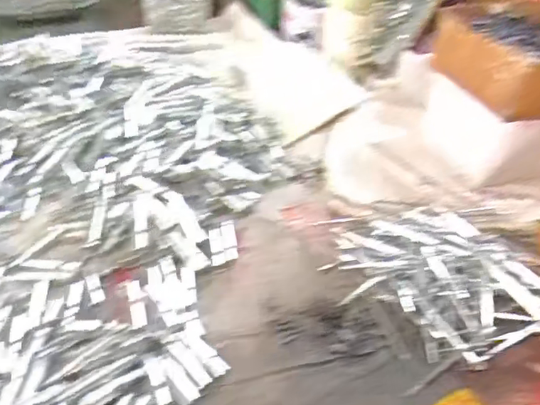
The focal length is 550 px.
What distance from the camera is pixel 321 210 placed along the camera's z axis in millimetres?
553

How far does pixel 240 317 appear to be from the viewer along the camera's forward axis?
44.4cm

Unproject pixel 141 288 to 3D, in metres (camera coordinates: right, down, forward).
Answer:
(-0.106, 0.071, 0.450)

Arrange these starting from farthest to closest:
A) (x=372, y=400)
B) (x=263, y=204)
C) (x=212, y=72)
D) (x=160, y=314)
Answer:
(x=212, y=72) > (x=263, y=204) > (x=160, y=314) > (x=372, y=400)

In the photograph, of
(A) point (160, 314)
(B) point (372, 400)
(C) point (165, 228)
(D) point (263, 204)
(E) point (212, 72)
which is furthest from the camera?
(E) point (212, 72)

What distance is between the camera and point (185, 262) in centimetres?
48.7

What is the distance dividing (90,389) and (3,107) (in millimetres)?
424

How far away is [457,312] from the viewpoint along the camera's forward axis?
1.432 feet

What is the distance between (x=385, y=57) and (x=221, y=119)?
269mm

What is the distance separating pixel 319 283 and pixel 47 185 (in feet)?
0.99

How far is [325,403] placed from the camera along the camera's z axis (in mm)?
378

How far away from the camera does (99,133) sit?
0.62m

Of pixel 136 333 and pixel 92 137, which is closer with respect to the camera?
pixel 136 333

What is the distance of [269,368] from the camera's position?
400 millimetres

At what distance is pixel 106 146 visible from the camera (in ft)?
1.96

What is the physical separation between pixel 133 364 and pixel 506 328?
28.8 cm

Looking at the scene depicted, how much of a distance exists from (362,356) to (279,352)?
6.3 centimetres

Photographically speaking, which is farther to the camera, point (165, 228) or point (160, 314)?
point (165, 228)

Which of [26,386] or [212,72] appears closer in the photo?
[26,386]

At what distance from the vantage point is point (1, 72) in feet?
2.27

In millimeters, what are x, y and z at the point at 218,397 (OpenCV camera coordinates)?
(-36, 137, 379)

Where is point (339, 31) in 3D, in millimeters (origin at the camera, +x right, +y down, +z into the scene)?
(93, -228, 738)

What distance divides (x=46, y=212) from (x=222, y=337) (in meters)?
0.24
